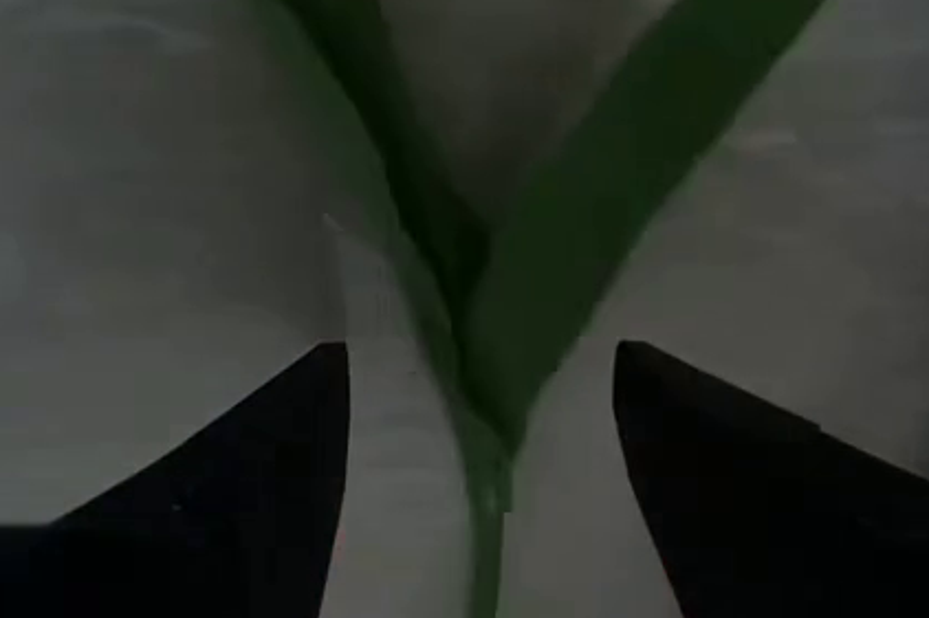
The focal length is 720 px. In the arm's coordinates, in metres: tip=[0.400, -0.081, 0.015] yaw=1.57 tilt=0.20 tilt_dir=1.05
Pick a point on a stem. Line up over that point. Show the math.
Stem: pixel (470, 438)
Where the gripper would land: (472, 338)
Offset right in the picture ≈ 0.001 m
Offset up in the picture ≈ -0.024 m
Picture right, in the arm's axes = (cos(yaw), sin(yaw)) = (cos(1.57), sin(1.57)) = (0.001, 1.000)
Picture up, in the arm's axes = (-sin(yaw), cos(yaw)) = (-1.000, 0.001)
Move = offset right · picture right + offset up · picture up = 0.001 · (0.001, 1.000) + (-0.024) · (-1.000, 0.001) = (0.024, 0.001) m
New position = tip + move = (0.400, -0.081) + (0.024, 0.001) = (0.424, -0.080) m
Distance to move = √(0.024² + 0.001²) = 0.024 m
Lined up before the move (within 0.02 m)? 0.024 ≥ 0.02, so no
